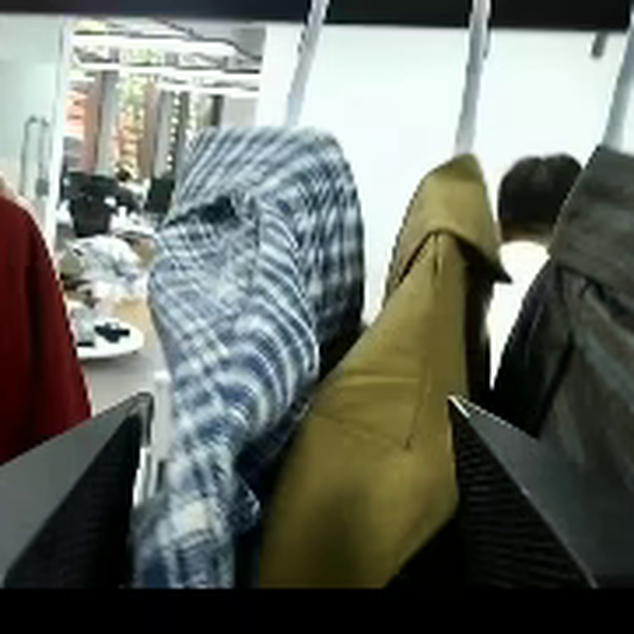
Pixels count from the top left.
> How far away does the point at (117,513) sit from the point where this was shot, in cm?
I'd estimate 14.0 centimetres.
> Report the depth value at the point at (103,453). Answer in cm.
Looks like 13.0 centimetres.
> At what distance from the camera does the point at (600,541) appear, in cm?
Somewhere near 10.2 centimetres.
